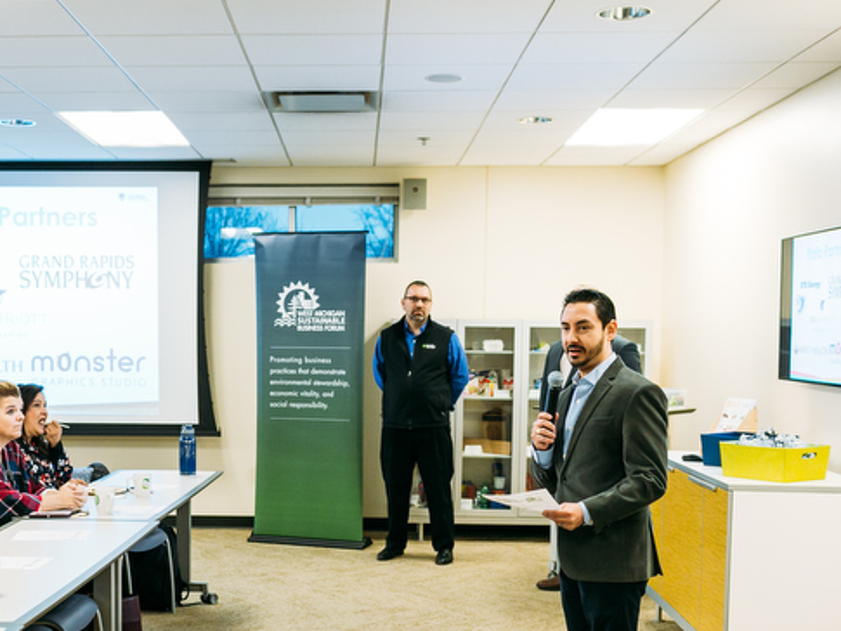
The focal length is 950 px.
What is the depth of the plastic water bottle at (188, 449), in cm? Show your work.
Opposite edges: (187, 424), (187, 475)
True size ≈ 29.7 cm
Apparent size = 475 - 424 = 51 px
Depth = focal length × true size / apparent size = 950 × 29.7 / 51 = 553.2 cm
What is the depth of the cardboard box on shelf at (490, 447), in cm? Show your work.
Opposite edges: (464, 445), (511, 447)
True size ≈ 36.8 cm
Apparent size = √((511 - 464)² + (447 - 445)²) = 47 px
Depth = focal length × true size / apparent size = 950 × 36.8 / 47 = 743.8 cm
